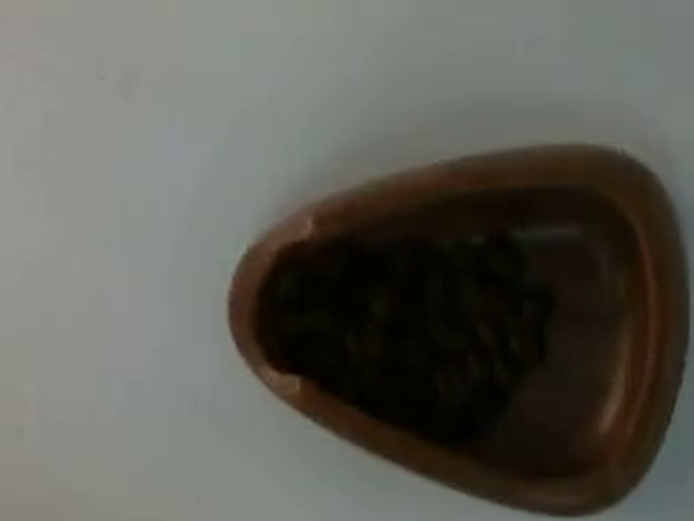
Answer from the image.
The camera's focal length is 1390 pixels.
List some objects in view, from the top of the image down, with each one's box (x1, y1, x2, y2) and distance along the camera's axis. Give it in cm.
1. brown wooden bowl: [228, 146, 687, 514]; 28.7 cm
2. dark coffee bean: [477, 233, 525, 283]; 29.5 cm
3. dark coffee bean: [441, 238, 479, 274]; 29.5 cm
4. dark coffee bean: [329, 240, 377, 281]; 29.2 cm
5. dark coffee bean: [400, 240, 443, 281]; 29.4 cm
6. dark coffee bean: [260, 260, 310, 311]; 29.1 cm
7. dark coffee bean: [420, 267, 450, 315]; 29.5 cm
8. dark coffee bean: [520, 283, 555, 322]; 29.6 cm
9. dark coffee bean: [475, 288, 511, 324]; 29.5 cm
10. dark coffee bean: [276, 306, 340, 338]; 29.2 cm
11. dark coffee bean: [427, 320, 470, 354]; 29.5 cm
12. dark coffee bean: [356, 324, 388, 368]; 29.2 cm
13. dark coffee bean: [509, 329, 546, 370]; 29.7 cm
14. dark coffee bean: [393, 345, 431, 377]; 29.4 cm
15. dark coffee bean: [459, 350, 491, 391]; 29.6 cm
16. dark coffee bean: [489, 354, 520, 391]; 29.7 cm
17. dark coffee bean: [329, 370, 361, 402]; 29.1 cm

